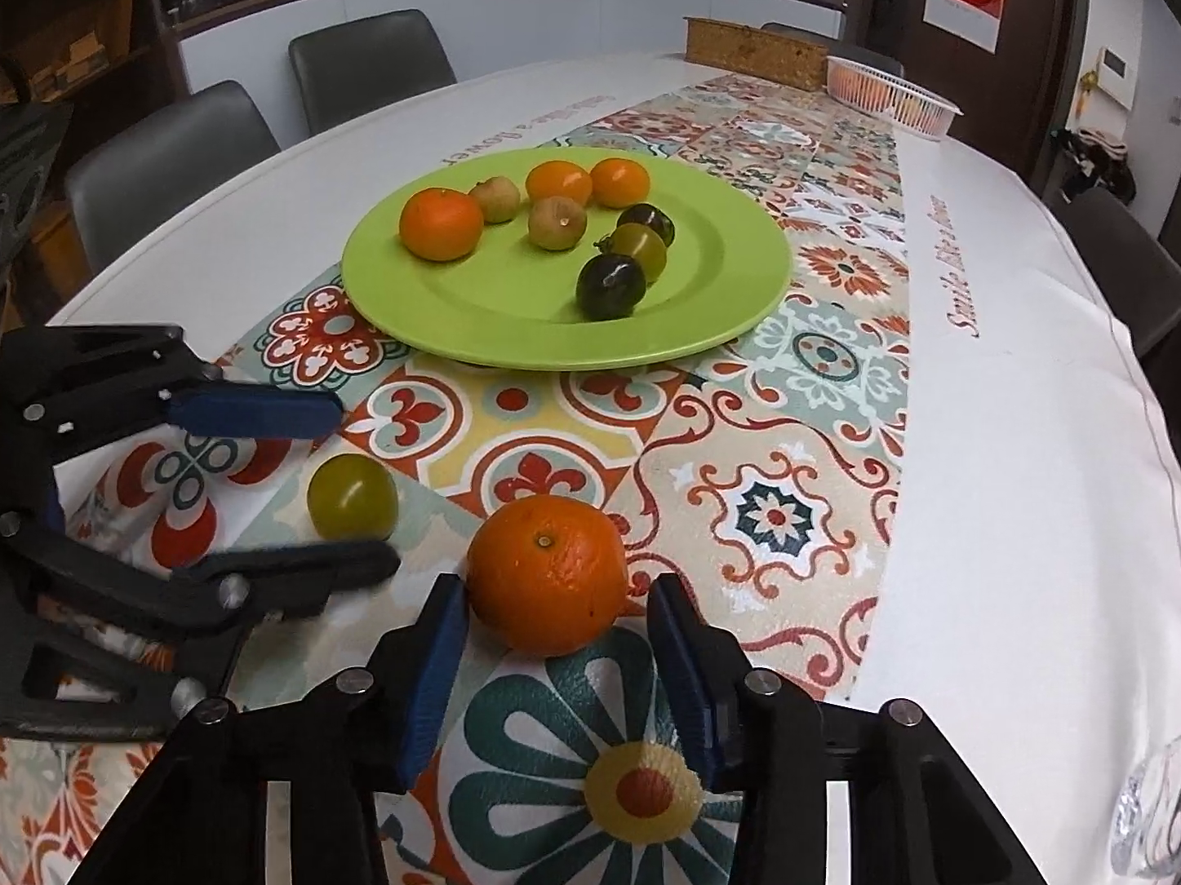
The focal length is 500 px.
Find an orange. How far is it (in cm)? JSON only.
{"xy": [548, 564], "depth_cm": 10.8}
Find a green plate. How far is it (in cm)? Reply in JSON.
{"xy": [502, 306], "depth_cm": 20.7}
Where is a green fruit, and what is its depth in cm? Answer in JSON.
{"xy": [352, 501], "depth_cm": 13.2}
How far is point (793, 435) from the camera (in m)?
0.169
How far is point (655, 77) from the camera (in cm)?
57.4
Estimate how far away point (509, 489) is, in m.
0.157
